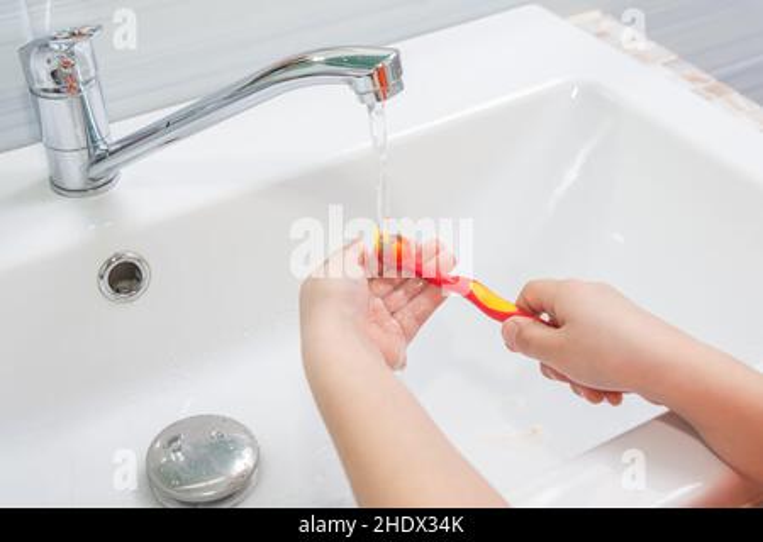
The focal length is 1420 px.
Input: How wide is the chrome drain stopper from the gripper's point of view? Round it.
Output: 7 cm.
Input: Taking depth into account, what's the distance between the toothbrush at 453,282 and the faucet spout at 90,122? Round it.
Output: 24 cm.
Input: What's the real length of the faucet spout at 90,122, longest dimension? Round it.
Output: 21 cm.
